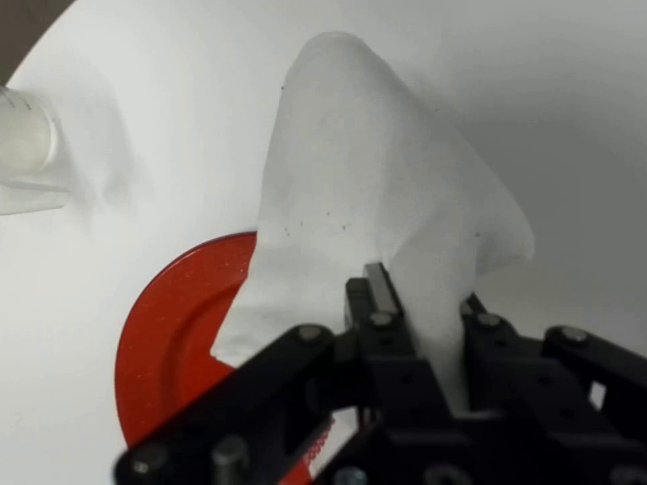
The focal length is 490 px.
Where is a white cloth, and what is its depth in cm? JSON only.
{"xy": [384, 192], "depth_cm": 16.7}
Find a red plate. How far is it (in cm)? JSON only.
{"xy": [168, 369], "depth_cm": 38.1}
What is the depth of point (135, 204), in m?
0.390
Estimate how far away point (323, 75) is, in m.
0.185
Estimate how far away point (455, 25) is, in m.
0.302
